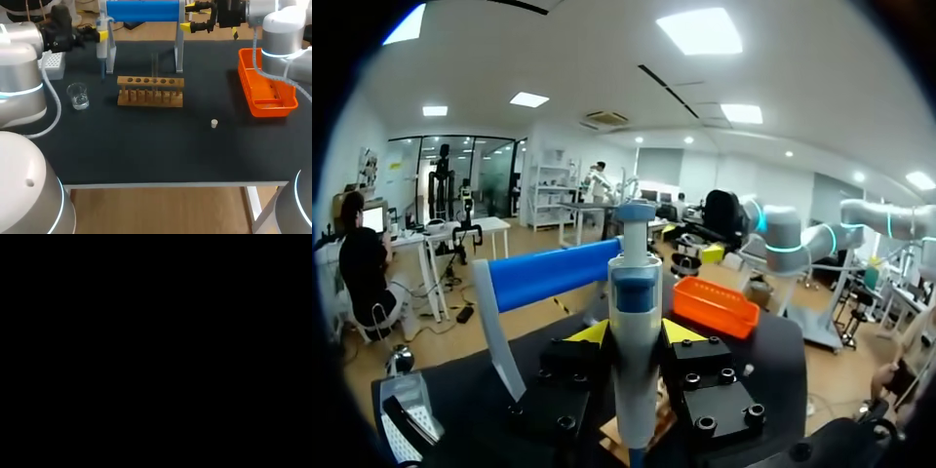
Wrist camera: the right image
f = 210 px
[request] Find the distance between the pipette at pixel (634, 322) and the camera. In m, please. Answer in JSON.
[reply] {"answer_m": 0.1}
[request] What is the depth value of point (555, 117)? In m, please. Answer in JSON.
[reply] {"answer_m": 3.7}
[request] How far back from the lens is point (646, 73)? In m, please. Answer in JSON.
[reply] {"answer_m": 1.9}
